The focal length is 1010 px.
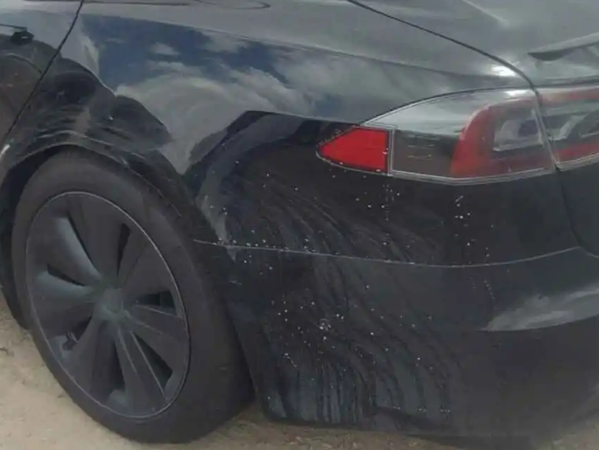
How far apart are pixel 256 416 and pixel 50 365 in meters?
0.61

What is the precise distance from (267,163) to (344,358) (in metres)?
0.46

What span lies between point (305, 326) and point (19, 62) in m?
1.04

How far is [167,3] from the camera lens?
2.37 meters

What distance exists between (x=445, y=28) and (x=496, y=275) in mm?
514

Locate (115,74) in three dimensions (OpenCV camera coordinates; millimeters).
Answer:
(-444, -361, 2400)

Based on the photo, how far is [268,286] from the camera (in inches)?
89.5

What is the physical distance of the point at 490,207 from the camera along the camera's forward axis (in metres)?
2.04

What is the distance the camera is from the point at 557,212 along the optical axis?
2092mm

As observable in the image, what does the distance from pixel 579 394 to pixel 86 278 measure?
1.25m

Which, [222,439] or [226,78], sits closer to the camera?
[226,78]

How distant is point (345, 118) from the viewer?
2080 mm

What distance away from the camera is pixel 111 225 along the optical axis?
2523mm

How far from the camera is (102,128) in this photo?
242 cm

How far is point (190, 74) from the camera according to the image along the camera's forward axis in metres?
2.28

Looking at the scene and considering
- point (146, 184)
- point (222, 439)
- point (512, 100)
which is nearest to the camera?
point (512, 100)

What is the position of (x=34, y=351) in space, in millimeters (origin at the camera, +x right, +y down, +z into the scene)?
(-835, 396, 3202)

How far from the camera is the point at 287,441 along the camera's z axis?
2838 mm

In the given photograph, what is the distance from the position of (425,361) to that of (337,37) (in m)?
0.71

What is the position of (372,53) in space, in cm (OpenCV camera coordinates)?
(15, -35, 209)

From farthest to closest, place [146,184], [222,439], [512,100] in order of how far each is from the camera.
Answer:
[222,439]
[146,184]
[512,100]

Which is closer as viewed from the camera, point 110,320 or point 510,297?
point 510,297

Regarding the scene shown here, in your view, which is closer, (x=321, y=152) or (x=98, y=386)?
(x=321, y=152)
